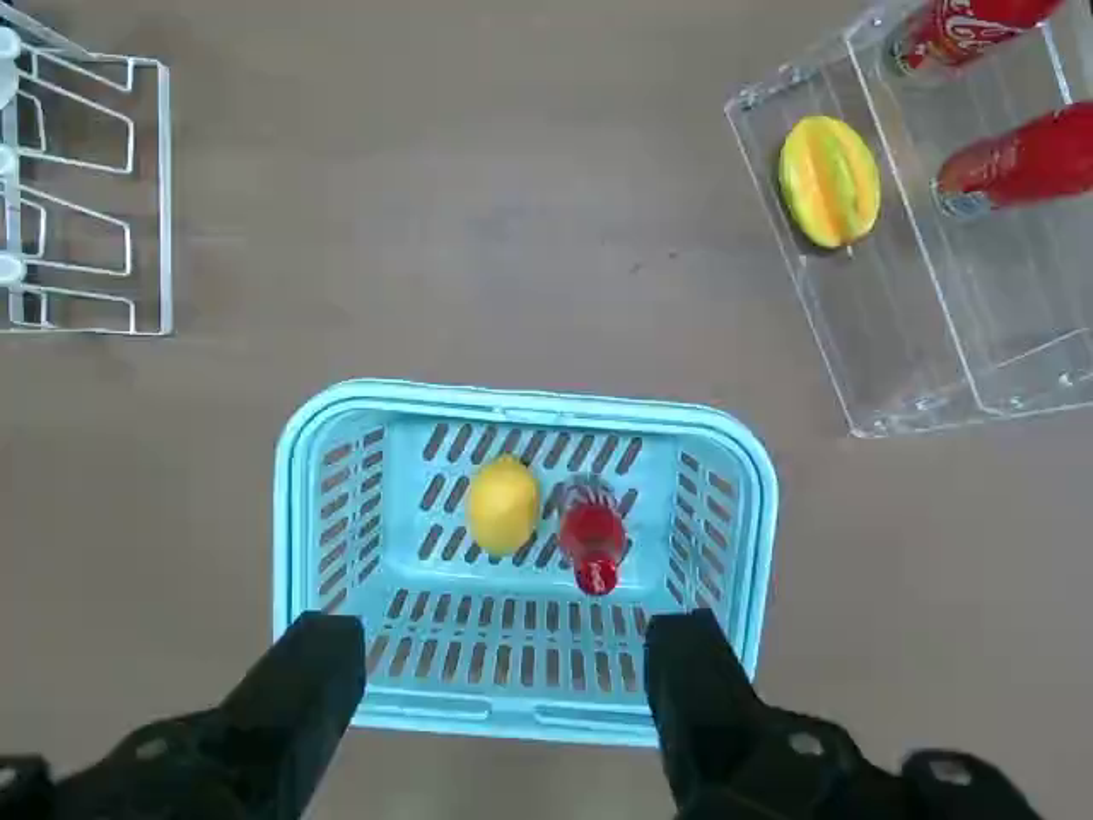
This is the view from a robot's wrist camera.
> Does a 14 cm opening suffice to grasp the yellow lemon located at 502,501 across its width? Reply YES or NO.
YES
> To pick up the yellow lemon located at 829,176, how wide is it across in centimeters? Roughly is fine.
8 cm
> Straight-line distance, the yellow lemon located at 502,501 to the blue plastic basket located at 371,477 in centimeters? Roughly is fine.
11 cm
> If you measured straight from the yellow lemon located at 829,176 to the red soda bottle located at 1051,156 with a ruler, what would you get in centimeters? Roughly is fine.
15 cm
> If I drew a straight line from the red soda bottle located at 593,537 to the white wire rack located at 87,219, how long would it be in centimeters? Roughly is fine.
51 cm
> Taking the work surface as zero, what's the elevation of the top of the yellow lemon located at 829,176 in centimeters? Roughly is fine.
7 cm
